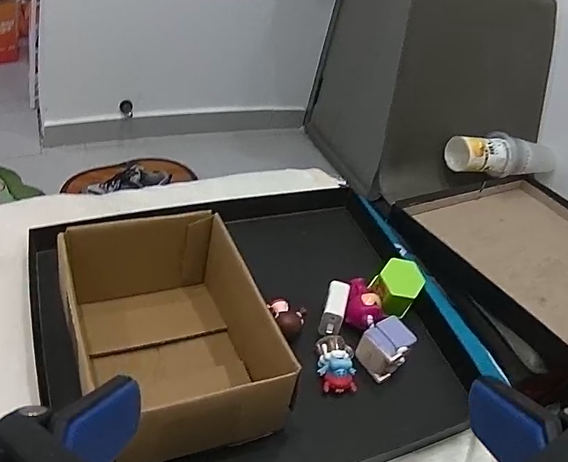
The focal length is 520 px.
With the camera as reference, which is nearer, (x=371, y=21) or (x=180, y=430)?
(x=180, y=430)

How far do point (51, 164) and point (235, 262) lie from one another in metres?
1.22

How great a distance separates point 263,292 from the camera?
0.58 metres

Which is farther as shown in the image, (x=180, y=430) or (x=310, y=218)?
(x=310, y=218)

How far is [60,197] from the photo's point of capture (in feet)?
2.08

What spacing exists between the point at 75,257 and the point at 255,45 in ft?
4.37

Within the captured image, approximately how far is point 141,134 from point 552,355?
4.633ft

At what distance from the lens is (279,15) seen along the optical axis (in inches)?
62.83

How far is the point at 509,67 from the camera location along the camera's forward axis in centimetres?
91.1

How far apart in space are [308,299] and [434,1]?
544 mm

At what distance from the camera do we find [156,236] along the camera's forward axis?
1.634 feet

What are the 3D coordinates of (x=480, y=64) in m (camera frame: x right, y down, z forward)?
(0.355, -0.309, 0.874)

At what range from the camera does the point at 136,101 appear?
1593 millimetres

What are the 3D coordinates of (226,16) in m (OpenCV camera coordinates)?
(-0.183, -0.670, 1.529)

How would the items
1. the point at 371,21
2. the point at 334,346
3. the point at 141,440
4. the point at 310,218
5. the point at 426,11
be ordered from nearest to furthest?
the point at 141,440 → the point at 334,346 → the point at 310,218 → the point at 426,11 → the point at 371,21

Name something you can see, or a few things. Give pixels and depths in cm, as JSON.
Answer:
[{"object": "green hexagon block", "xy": [401, 285], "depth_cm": 55.2}, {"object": "empty cardboard box", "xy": [173, 330], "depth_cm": 50.6}, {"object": "black tray", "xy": [361, 442], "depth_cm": 45.7}]

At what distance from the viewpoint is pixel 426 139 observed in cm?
88.7

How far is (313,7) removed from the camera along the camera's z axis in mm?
1618
